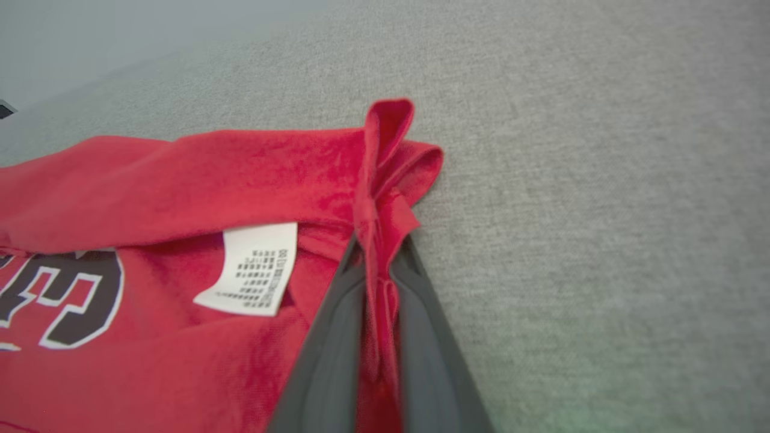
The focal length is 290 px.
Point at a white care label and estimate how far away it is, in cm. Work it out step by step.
Location: (247, 290)
Endpoints: (232, 313), (264, 225)
Span in pixels = √((264 - 232)² + (313 - 225)²) = 94 px
Real span ≈ 3.1 cm
Depth = focal length × real span / span in pixels = 290 × 3.1 / 94 = 9.6 cm
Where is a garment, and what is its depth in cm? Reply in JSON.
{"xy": [175, 365], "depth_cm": 8.3}
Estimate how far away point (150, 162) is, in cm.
12.1
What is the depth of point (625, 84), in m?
0.114
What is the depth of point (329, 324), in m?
0.066
